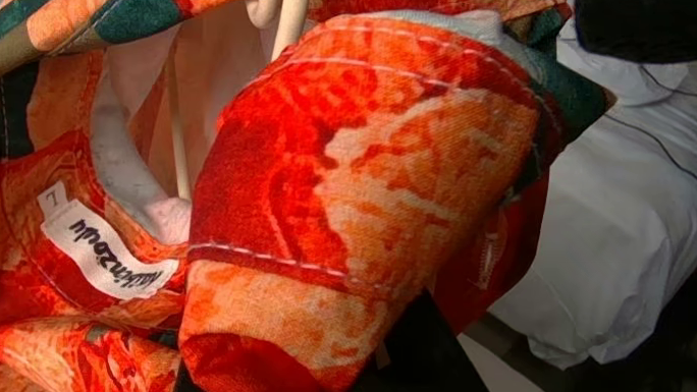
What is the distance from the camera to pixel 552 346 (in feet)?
3.836

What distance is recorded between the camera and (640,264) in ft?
3.456

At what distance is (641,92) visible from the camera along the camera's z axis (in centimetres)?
129.4

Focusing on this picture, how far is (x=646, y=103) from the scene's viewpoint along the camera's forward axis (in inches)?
51.04

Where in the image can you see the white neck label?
(105, 253)

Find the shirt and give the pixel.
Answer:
(357, 176)

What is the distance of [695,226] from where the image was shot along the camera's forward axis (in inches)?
43.97

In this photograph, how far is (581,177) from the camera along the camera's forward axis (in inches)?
42.41

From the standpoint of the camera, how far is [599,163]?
1093 millimetres
